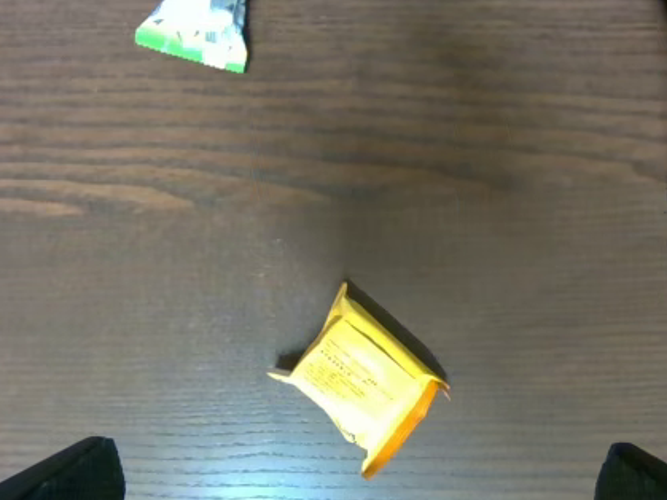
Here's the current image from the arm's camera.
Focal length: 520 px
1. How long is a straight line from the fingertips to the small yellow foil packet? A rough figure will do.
0.15 meters
